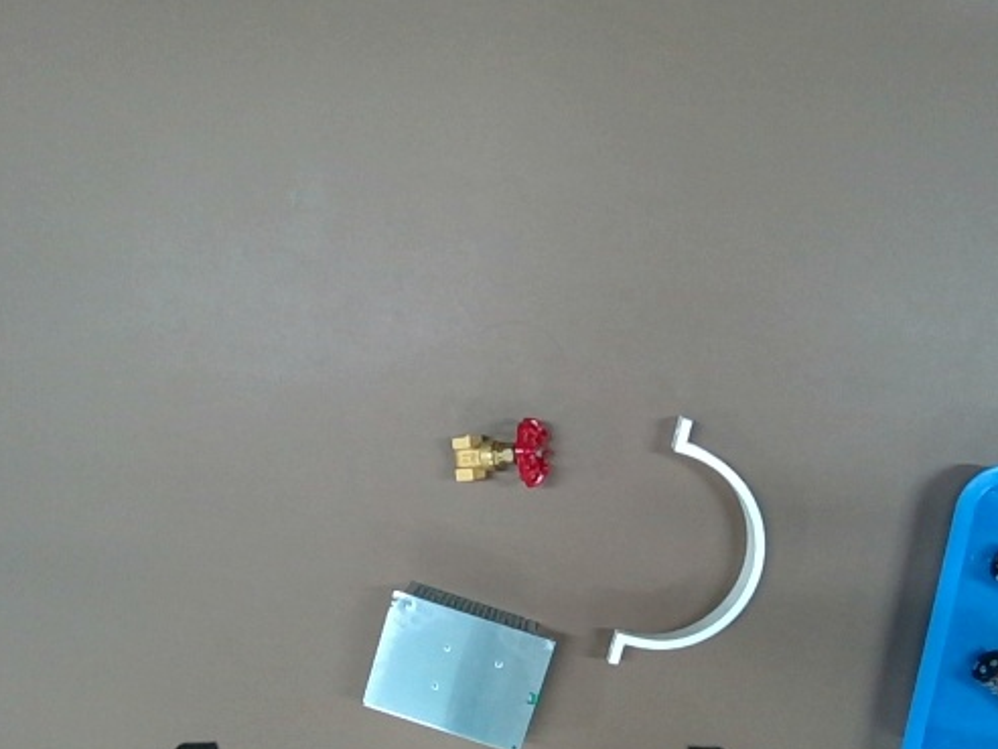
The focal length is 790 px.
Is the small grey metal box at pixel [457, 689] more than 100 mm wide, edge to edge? yes
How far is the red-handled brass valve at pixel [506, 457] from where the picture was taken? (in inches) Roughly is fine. 23 in
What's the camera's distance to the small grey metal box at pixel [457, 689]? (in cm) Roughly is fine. 61 cm
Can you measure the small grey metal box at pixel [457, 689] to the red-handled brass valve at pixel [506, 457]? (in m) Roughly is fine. 0.18 m
